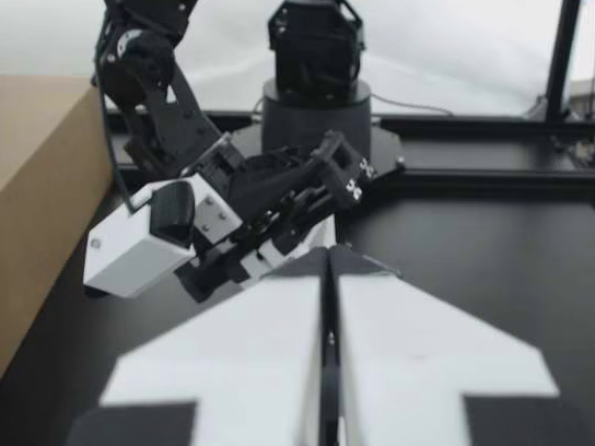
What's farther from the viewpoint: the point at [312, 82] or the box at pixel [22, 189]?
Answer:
the point at [312, 82]
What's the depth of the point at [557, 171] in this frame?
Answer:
roughly 76.7 cm
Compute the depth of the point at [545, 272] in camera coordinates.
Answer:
roughly 62.8 cm
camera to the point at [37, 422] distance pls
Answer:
roughly 48.0 cm
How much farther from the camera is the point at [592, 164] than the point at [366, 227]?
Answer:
roughly 14.8 cm
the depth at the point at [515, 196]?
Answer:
roughly 75.1 cm
